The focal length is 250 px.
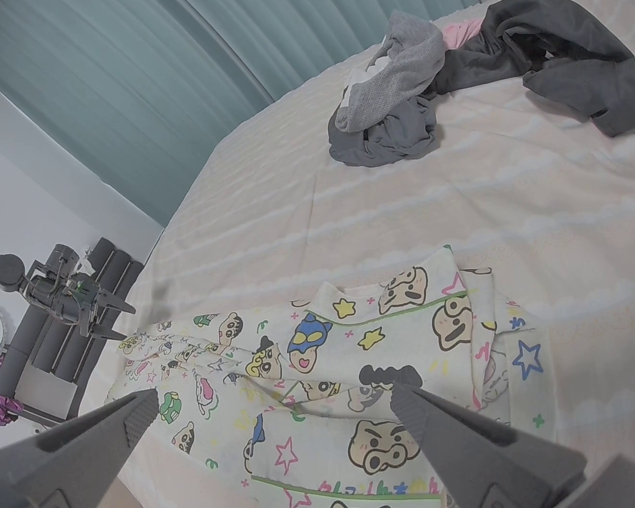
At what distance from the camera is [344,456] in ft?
0.45

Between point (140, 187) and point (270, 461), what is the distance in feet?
7.78

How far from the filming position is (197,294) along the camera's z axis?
1.380 ft

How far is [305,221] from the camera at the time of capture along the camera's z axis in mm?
375

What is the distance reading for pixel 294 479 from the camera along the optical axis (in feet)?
0.44

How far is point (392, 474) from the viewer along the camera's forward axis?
116 mm

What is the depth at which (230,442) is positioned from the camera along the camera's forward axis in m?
0.20

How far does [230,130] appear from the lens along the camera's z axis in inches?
59.26

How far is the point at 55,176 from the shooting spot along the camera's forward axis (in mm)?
1301

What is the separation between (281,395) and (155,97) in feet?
6.12

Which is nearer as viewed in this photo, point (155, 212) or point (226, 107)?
point (226, 107)

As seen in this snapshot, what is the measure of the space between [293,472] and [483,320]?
169mm

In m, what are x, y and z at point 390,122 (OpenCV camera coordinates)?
(0.105, -0.179, 0.324)

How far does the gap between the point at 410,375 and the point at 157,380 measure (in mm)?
369

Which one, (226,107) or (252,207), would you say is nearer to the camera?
(252,207)

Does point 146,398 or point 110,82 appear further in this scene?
point 110,82

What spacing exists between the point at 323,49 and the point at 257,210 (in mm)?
1209

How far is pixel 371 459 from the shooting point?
130 millimetres

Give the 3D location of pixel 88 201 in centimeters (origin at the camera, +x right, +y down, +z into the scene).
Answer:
(-194.2, -49.3, 155.1)

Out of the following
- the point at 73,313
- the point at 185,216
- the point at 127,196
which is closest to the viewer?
the point at 73,313

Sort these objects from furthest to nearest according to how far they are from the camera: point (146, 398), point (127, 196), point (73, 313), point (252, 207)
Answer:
point (127, 196) > point (252, 207) > point (73, 313) > point (146, 398)

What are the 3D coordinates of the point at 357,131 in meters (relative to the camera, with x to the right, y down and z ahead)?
(0.065, -0.184, 0.360)

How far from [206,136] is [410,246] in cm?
172.5
